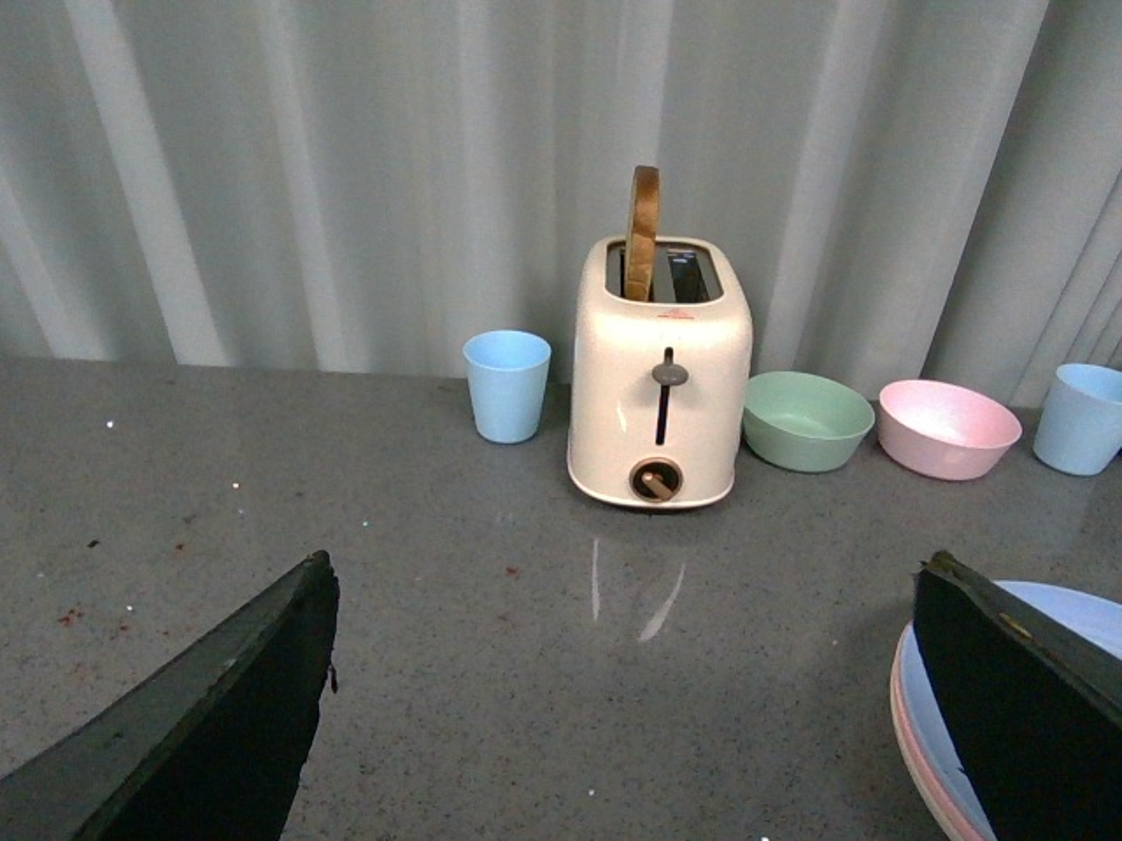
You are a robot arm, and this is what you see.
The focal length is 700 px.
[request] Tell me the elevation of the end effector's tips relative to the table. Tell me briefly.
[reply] To bring its tips level with the table, the hand must descend 279 mm.
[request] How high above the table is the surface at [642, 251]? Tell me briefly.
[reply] Relative to the table, the height of the surface at [642, 251] is 194 mm.
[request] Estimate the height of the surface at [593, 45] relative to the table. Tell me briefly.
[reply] The surface at [593, 45] is 328 mm above the table.
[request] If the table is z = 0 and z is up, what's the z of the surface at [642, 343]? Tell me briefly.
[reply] Relative to the table, the height of the surface at [642, 343] is 154 mm.
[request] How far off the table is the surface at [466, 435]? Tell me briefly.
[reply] Measured up from the table, the surface at [466, 435] is at 0 mm.
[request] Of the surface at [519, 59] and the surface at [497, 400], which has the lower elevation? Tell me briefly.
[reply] Of the surface at [519, 59] and the surface at [497, 400], the surface at [497, 400] is lower.
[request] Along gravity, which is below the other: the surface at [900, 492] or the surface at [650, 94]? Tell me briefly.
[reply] The one that's lower is the surface at [900, 492].
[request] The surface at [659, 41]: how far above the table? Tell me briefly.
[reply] Measured up from the table, the surface at [659, 41] is at 334 mm.
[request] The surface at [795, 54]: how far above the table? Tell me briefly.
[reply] Measured up from the table, the surface at [795, 54] is at 328 mm.
